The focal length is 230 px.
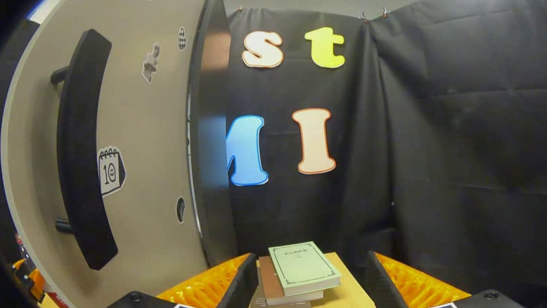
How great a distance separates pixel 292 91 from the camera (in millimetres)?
888

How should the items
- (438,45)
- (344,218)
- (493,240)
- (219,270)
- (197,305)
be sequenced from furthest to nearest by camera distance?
1. (344,218)
2. (438,45)
3. (493,240)
4. (219,270)
5. (197,305)

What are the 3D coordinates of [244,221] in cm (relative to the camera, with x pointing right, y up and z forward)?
(-12.2, -30.0, 84.1)

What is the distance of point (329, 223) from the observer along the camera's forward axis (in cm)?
87.6

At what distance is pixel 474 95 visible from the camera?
0.48 m

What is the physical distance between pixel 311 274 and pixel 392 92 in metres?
0.84

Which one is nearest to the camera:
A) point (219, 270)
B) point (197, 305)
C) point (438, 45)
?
point (197, 305)

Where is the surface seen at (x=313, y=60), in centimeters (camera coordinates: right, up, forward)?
(16.5, 47.8, 90.6)

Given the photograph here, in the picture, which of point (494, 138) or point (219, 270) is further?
point (494, 138)

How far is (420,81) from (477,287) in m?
0.94

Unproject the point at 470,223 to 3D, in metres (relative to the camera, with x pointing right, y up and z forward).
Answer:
(0.651, -0.265, 0.495)

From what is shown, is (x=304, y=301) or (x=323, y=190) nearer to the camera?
(x=304, y=301)

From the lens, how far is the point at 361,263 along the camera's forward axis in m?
0.86

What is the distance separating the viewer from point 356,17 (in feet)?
3.08

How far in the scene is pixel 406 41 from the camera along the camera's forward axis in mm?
718

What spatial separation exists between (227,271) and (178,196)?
22.8 cm

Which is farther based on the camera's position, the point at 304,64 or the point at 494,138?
the point at 304,64

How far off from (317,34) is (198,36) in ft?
2.47

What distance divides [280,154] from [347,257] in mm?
617

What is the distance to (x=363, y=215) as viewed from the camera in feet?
2.81

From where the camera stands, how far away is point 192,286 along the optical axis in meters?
0.10

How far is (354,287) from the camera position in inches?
21.12

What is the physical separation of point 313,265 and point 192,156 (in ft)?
1.51
